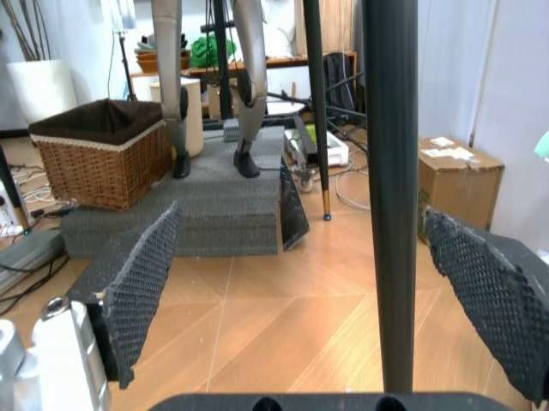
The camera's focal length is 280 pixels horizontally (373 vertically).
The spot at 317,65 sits 0.860m from the camera.
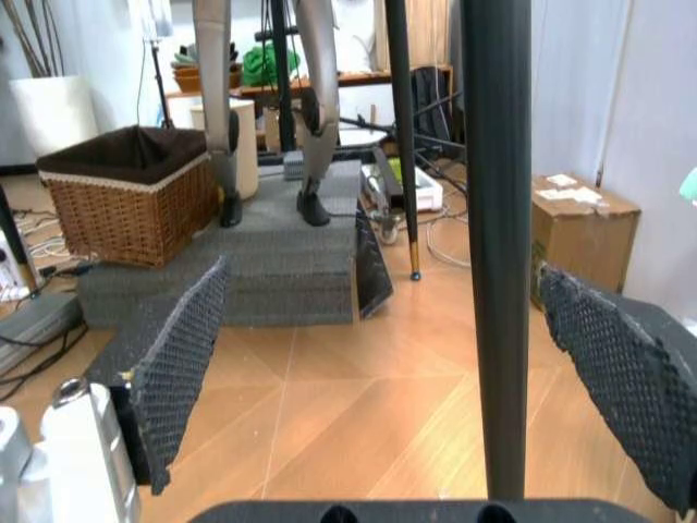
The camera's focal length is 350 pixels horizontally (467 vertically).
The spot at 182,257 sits 1.002m from the camera.
